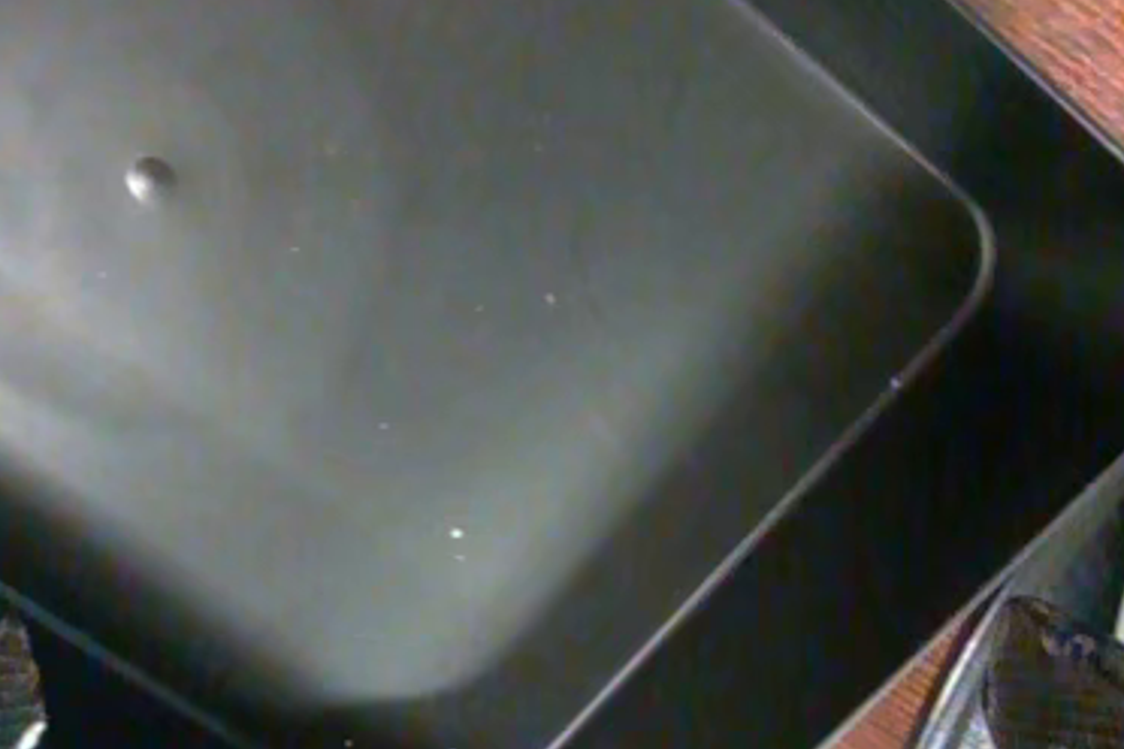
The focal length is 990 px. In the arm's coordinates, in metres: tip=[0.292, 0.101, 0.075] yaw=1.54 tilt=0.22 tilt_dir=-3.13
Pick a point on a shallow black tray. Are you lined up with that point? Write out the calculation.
Shallow black tray: at (472, 439)
Spot straight below the gripper: (518, 389)
Error right in the picture ~ -0.009 m
Error up in the picture ~ -0.010 m
Picture right, in the arm's axes = (cos(yaw), sin(yaw)) = (cos(1.54), sin(1.54)) = (0.031, 1.000)
Picture up, in the arm's axes = (-sin(yaw), cos(yaw)) = (-1.000, 0.031)
Move = error right * picture right + error up * picture up = -0.009 * (0.031, 1.000) + (-0.010) * (-1.000, 0.031) = (0.010, -0.009) m
New position = tip + move = (0.292, 0.101) + (0.010, -0.009) = (0.302, 0.092) m
Distance to move = sqrt(0.010**2 + (-0.009)**2) = 0.013 m
Lined up (within 0.02 m)? 0.013 < 0.02, so yes
